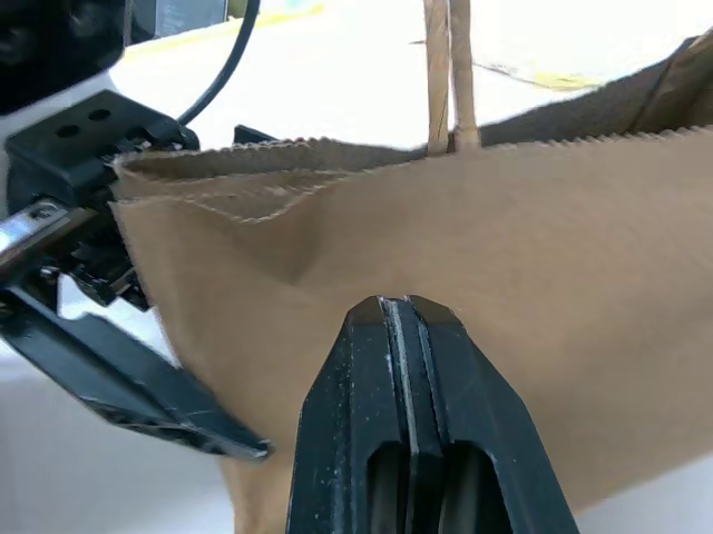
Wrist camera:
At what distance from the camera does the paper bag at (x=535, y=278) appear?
Approx. 0.10 meters
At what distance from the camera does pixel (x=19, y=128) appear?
Approx. 0.12 meters
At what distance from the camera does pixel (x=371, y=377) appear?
Approx. 0.06 meters
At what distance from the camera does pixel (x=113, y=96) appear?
Approx. 0.13 meters
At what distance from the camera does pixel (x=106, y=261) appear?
Approx. 0.13 meters
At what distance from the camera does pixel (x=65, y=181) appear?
Approx. 0.11 meters
